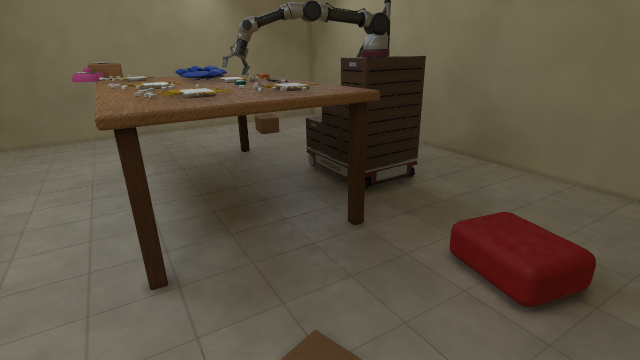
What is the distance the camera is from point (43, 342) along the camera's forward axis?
3.819ft

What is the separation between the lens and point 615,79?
2.088 m

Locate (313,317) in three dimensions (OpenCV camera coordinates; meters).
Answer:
(-0.023, 0.496, 1.250)

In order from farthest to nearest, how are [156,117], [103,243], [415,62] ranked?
[415,62] > [103,243] > [156,117]

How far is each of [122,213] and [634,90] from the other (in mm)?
3119

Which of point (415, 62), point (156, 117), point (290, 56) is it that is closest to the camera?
point (156, 117)

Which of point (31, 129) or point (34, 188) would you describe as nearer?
point (34, 188)

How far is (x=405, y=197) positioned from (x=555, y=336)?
1194mm

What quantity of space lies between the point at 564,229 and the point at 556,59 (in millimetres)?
1231

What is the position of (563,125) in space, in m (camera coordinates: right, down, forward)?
(1.671, -0.374, 2.377)

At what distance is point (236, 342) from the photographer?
114.9 centimetres

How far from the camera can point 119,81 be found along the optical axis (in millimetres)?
2519

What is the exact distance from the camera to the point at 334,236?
1793 mm

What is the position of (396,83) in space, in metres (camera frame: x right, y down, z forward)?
(0.488, -0.615, 2.208)

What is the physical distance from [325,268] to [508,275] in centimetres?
71.9

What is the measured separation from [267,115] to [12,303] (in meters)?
3.170

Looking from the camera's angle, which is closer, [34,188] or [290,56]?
[34,188]

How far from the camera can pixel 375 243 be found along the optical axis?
5.645 feet

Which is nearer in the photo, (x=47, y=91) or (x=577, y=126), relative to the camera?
(x=577, y=126)

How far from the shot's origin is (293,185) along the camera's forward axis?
2.487 m

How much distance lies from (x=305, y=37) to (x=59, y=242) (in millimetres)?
4000

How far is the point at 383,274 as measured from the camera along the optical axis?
4.862 feet

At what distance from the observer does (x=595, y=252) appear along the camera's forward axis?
1.610 meters
